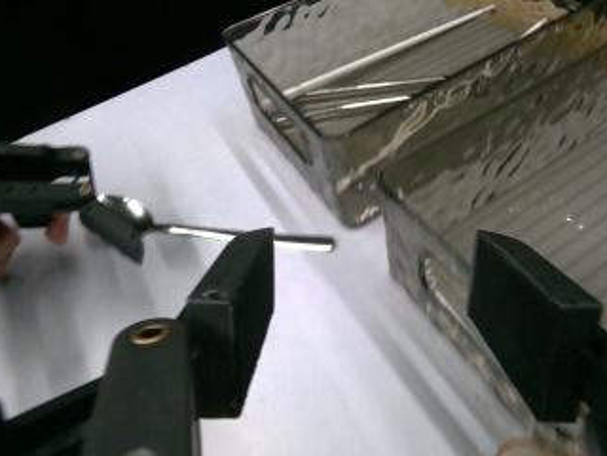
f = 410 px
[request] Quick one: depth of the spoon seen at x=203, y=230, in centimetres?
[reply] about 28.8 cm
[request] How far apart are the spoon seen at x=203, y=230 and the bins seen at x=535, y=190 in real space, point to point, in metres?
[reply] about 0.218 m
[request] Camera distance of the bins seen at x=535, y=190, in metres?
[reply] about 0.246 m
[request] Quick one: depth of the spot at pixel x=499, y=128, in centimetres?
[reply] about 20.3 cm
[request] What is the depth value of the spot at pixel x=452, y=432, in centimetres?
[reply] about 17.8 cm
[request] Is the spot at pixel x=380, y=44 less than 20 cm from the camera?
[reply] no
